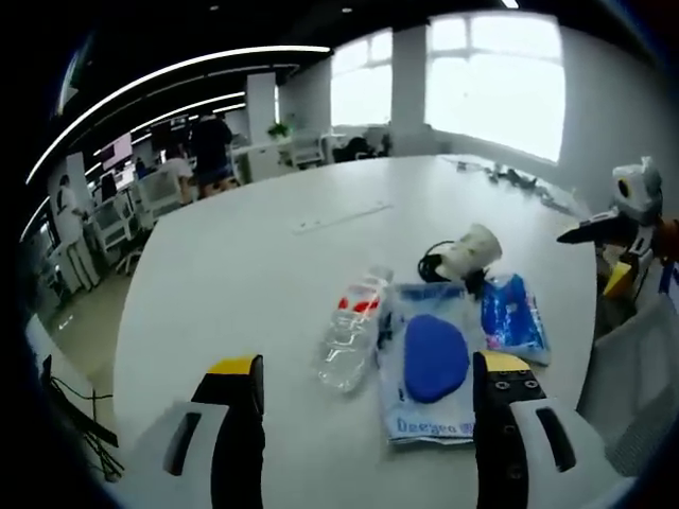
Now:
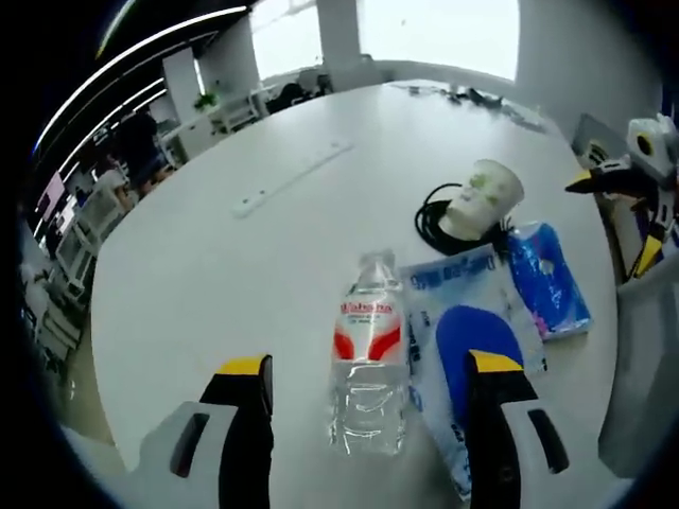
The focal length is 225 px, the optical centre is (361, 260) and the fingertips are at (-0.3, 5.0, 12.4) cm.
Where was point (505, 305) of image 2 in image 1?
[464, 323]
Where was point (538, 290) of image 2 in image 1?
[497, 318]
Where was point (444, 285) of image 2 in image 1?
[422, 301]
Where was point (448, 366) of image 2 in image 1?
[408, 348]
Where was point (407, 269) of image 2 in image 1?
[399, 286]
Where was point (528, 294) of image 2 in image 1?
[489, 322]
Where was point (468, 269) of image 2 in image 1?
[442, 294]
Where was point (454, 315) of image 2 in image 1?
[423, 320]
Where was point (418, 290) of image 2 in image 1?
[403, 300]
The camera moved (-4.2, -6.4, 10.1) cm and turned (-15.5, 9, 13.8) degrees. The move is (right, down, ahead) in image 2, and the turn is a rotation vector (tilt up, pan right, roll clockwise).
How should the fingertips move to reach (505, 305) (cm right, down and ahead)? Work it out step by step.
Match in image 1: (464, 323)
Lens distortion: too large to triangulate
Estimated depth ≈ 18.1 cm
Right of the camera ≈ 13.8 cm
Down from the camera ≈ 4.3 cm
From the fingertips = (right, down, depth) − fingertips = (13.8, 4.3, 18.1) − (-0.3, 5.0, 12.4) = (14.1, -0.7, 5.7) cm
If I closed now, would that point be between the fingertips? no
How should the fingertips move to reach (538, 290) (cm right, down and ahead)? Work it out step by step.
Match in image 1: (497, 318)
Lens distortion: too large to triangulate
Estimated depth ≈ 18.9 cm
Right of the camera ≈ 19.3 cm
Down from the camera ≈ 3.2 cm
From the fingertips = (right, down, depth) − fingertips = (19.3, 3.2, 18.9) − (-0.3, 5.0, 12.4) = (19.6, -1.8, 6.5) cm
If I closed now, would that point be between the fingertips? no
